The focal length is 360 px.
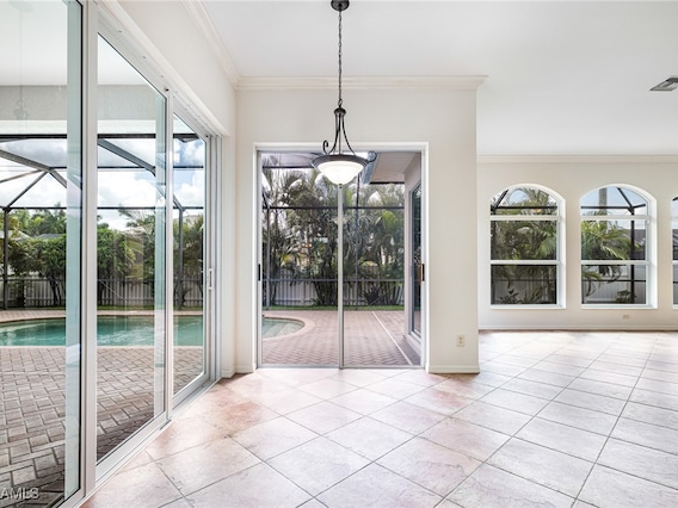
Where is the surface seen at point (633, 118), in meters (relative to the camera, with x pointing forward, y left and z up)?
(4.79, -3.88, 1.79)

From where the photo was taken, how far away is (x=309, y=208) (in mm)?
4191

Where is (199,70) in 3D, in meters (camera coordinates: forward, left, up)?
(2.92, 1.12, 1.47)

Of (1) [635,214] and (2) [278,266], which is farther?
(1) [635,214]

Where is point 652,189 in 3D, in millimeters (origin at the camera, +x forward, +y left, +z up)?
(6525, -5637, 1171)

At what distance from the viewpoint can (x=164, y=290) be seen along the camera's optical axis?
2646 mm

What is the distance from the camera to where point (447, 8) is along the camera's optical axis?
2727 mm

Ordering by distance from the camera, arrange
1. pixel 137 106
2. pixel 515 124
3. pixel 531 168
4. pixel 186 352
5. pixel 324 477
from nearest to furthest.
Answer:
pixel 324 477, pixel 137 106, pixel 186 352, pixel 515 124, pixel 531 168

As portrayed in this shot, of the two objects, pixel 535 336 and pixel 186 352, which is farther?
pixel 535 336

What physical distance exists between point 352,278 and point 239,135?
200 centimetres

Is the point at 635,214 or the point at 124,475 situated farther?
the point at 635,214

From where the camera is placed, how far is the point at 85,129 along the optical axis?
1.81 meters

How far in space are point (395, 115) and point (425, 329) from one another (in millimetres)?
2327

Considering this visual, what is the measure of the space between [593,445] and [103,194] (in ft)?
11.3

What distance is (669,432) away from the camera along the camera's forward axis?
2.60 m

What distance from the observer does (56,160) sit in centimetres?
168

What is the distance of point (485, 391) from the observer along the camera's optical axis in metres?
3.34

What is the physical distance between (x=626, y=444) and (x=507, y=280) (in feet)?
14.8

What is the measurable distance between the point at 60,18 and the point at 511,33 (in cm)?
313

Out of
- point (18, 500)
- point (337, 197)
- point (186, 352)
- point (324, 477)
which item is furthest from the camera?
point (337, 197)

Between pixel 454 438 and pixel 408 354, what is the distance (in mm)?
1900

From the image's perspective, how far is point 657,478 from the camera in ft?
6.68

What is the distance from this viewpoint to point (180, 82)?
2654 mm
